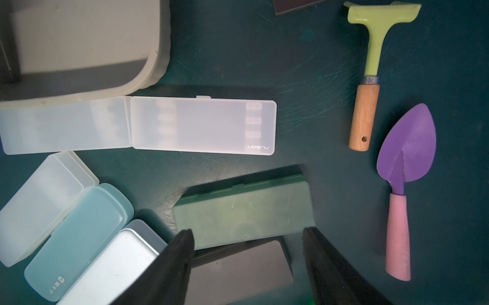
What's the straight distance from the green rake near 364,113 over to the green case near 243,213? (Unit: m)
They're about 0.200 metres apart.
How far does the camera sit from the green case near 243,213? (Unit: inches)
Maybe 9.5 inches.
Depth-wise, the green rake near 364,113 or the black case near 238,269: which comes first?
The green rake, it seems.
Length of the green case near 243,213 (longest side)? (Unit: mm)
It's 193 millimetres long.
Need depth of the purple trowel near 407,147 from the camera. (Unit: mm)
235 millimetres, roughly.
